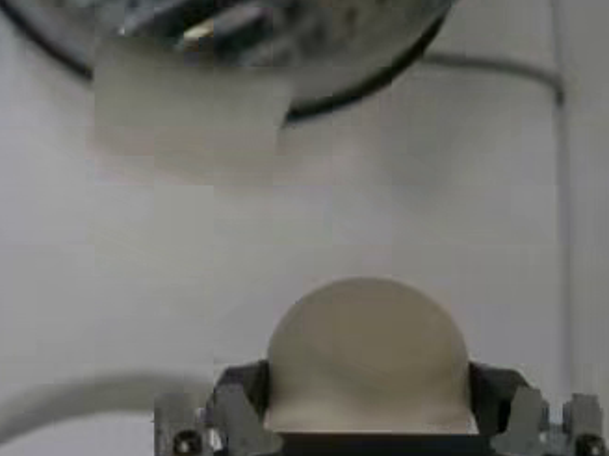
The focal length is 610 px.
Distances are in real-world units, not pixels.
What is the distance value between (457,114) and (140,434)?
37.6 centimetres

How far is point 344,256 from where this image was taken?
498mm

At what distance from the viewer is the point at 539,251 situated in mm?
535

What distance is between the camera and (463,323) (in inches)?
19.89

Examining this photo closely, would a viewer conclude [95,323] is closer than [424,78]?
Yes

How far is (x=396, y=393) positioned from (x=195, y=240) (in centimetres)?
29.5

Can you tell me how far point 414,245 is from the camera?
20.19 inches

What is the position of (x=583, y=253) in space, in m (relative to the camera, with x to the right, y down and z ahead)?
(0.232, 0.021, 0.489)

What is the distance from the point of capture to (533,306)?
522 mm

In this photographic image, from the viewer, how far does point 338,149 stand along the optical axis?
51.9cm

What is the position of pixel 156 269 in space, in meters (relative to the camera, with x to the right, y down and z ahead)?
(-0.111, 0.032, 0.466)

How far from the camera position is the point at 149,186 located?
0.479m

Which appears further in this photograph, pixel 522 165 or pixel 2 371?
pixel 522 165

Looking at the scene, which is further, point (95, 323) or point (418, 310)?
point (95, 323)

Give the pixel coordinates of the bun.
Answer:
(364, 353)

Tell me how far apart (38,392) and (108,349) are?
0.175ft

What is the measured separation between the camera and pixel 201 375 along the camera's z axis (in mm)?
456

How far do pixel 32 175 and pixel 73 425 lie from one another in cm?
18.5
